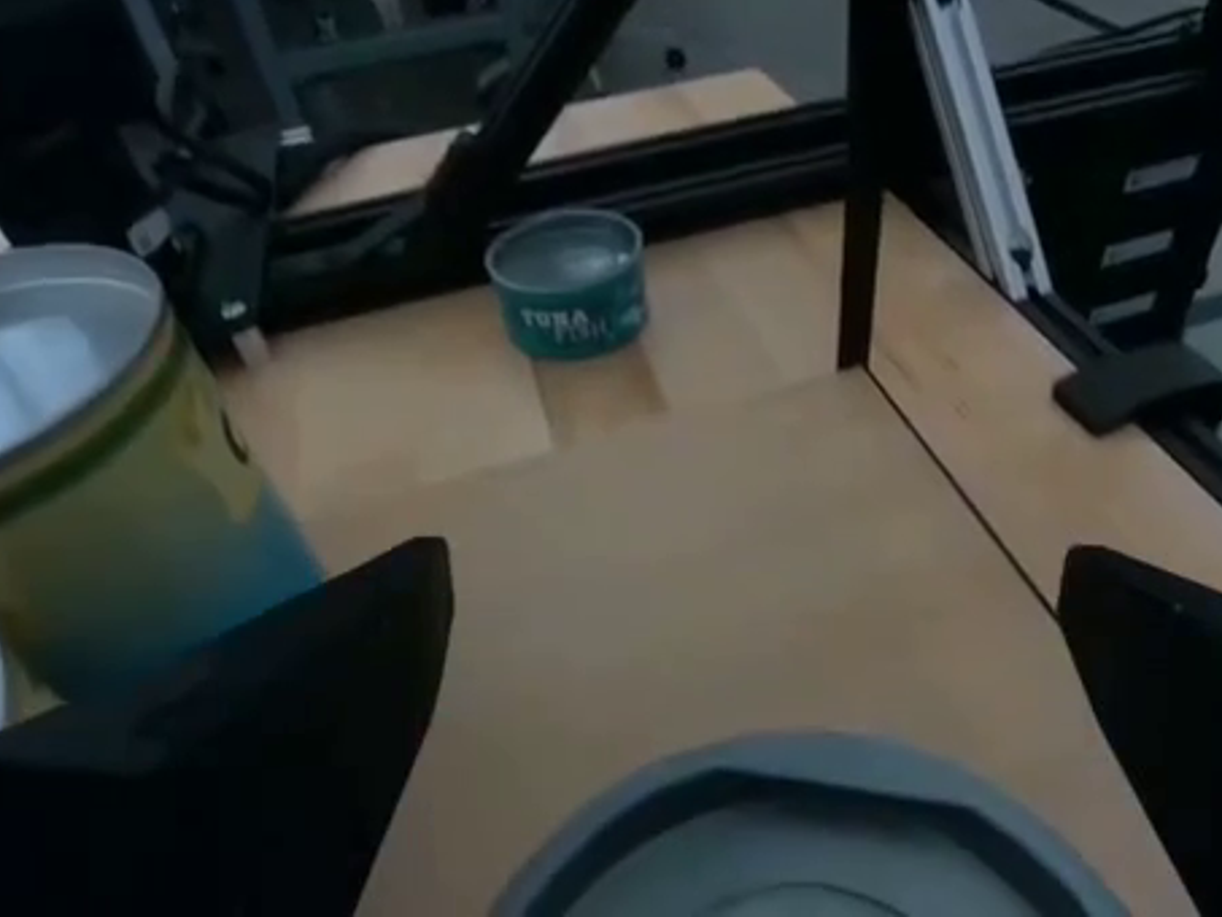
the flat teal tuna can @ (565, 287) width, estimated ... 58 millimeters
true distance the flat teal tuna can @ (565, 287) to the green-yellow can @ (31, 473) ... 232 millimeters
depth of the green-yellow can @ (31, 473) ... 120 millimeters
